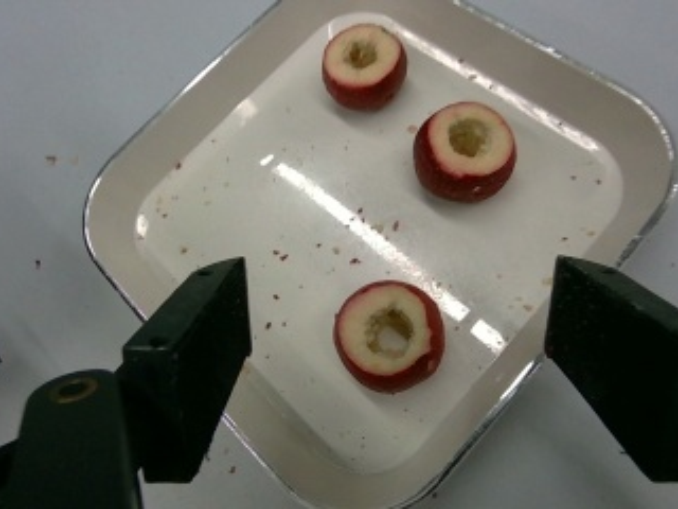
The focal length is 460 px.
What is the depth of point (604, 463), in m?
0.12
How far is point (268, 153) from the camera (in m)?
0.17
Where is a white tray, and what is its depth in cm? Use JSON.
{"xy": [263, 174], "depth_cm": 16.9}
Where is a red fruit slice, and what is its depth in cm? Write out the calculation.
Pixel: (386, 329)
Edge pixels: (389, 281), (389, 391)
Size in pixels = 391 - 281 = 110 px
True size ≈ 2.9 cm
Distance = focal length × true size / size in pixels = 460 × 2.9 / 110 = 12.1 cm
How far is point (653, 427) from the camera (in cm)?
6.8
